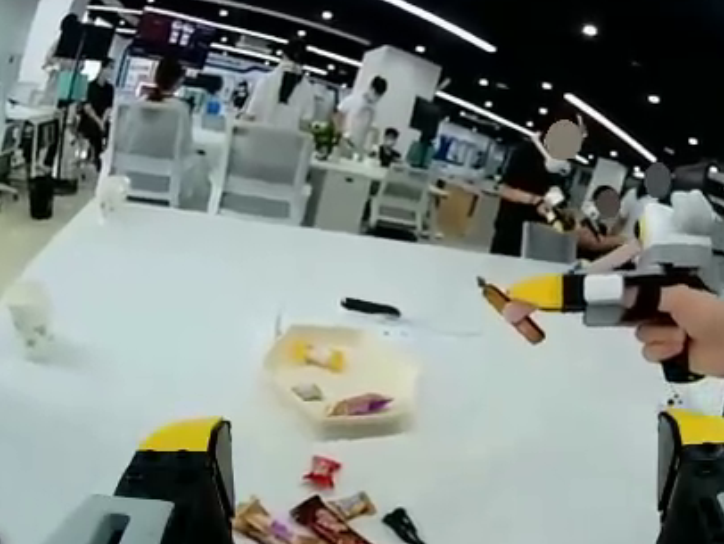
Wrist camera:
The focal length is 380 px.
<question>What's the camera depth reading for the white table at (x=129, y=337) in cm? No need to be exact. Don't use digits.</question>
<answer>Forty-five centimetres.</answer>
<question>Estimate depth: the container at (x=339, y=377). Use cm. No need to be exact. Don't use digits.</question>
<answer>Fifty-one centimetres.</answer>
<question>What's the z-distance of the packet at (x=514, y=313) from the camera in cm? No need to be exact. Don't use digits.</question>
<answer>Thirty centimetres.</answer>
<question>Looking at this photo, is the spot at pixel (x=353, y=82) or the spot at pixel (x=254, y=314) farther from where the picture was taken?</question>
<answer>The spot at pixel (x=353, y=82).</answer>
